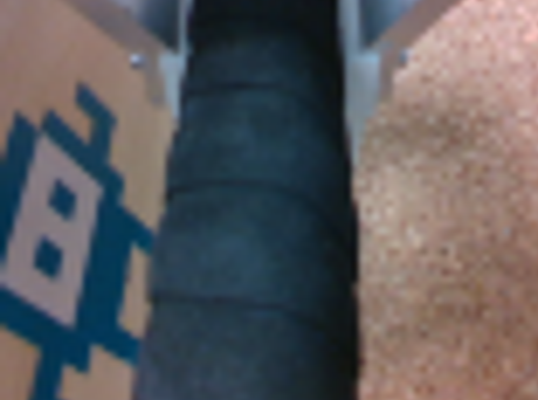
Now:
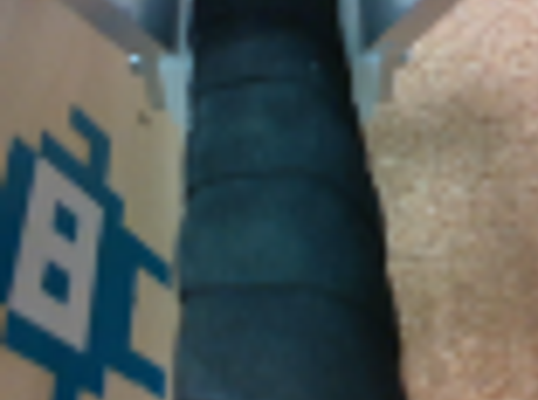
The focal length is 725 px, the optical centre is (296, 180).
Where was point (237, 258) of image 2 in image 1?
moved
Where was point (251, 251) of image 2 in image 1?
moved
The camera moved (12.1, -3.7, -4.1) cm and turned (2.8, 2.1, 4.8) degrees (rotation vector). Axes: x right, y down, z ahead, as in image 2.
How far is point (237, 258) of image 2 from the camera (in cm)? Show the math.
Match in image 1: it moved, so can't triangulate
Depth by eye ≈ 9.9 cm
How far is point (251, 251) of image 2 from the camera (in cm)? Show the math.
Match in image 1: it moved, so can't triangulate
Depth by eye ≈ 9.9 cm
